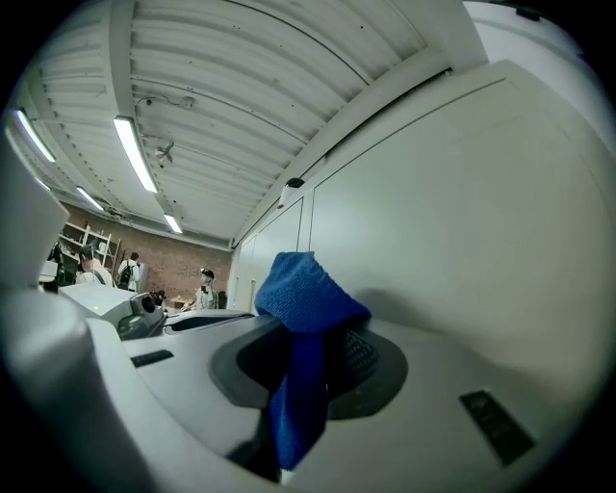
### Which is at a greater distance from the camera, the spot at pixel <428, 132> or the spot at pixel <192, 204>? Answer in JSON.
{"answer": "spot at pixel <192, 204>"}

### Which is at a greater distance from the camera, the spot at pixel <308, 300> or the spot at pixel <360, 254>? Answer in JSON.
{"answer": "spot at pixel <360, 254>"}

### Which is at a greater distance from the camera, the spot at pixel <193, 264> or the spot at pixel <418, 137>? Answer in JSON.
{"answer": "spot at pixel <193, 264>"}

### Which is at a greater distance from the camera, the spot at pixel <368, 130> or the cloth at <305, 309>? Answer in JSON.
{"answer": "spot at pixel <368, 130>"}

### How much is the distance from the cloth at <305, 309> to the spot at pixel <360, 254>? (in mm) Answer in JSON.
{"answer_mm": 71}

